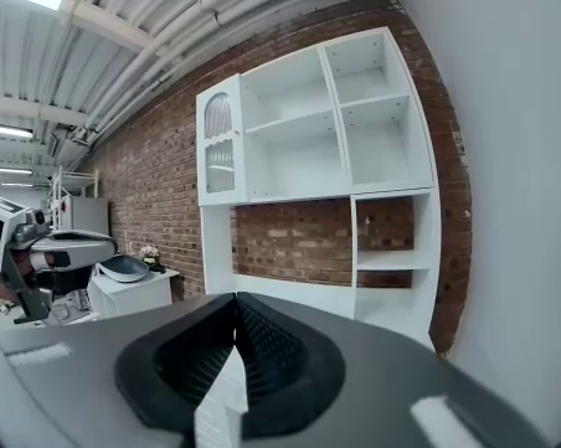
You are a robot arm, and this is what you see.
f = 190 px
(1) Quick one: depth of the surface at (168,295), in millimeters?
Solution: Depth: 1328 mm.
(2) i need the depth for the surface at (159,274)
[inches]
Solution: 52 in.
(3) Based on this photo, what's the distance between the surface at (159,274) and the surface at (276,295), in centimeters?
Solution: That's roughly 98 cm.
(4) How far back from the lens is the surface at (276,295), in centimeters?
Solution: I'd estimate 105 cm.
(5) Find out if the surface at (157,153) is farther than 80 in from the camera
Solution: No.
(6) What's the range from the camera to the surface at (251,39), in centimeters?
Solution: Looks like 103 cm.
